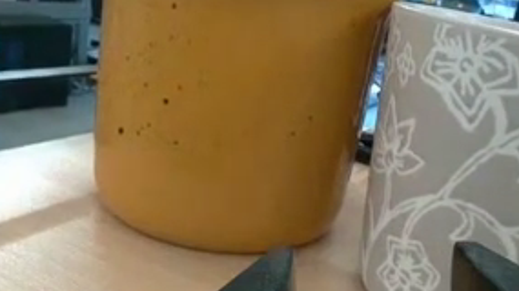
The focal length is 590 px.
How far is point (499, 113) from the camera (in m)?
0.142
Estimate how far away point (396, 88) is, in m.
0.168
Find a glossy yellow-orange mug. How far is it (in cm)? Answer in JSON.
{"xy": [241, 37], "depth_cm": 17.6}
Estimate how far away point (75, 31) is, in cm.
352.9
